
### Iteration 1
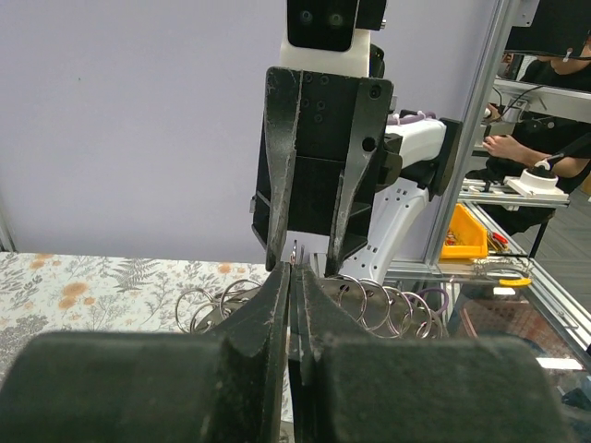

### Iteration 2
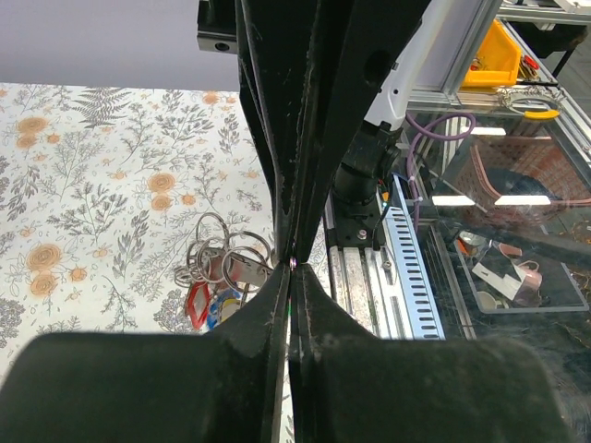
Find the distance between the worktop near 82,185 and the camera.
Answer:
529 mm
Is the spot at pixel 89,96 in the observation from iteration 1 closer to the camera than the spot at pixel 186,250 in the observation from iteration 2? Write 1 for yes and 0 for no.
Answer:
0
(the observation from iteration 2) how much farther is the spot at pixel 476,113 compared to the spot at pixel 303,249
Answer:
607 mm
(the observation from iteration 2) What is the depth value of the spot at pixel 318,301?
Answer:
99 mm
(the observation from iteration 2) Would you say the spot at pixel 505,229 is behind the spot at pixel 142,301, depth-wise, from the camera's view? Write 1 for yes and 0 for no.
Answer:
1
